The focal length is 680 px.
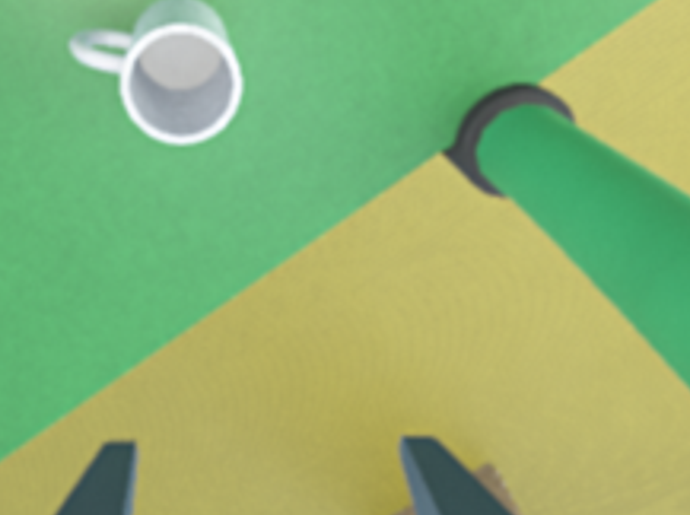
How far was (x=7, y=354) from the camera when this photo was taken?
0.567m

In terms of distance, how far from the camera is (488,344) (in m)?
1.650

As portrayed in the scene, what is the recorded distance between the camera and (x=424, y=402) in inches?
66.84

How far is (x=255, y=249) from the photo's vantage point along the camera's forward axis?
0.572m

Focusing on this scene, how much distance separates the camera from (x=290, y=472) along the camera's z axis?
5.658ft

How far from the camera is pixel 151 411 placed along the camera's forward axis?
5.047 ft

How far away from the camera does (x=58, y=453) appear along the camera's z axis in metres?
1.540

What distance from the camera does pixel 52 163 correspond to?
49.4 centimetres

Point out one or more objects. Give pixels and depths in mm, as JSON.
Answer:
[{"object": "mug", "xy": [170, 68], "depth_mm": 478}]
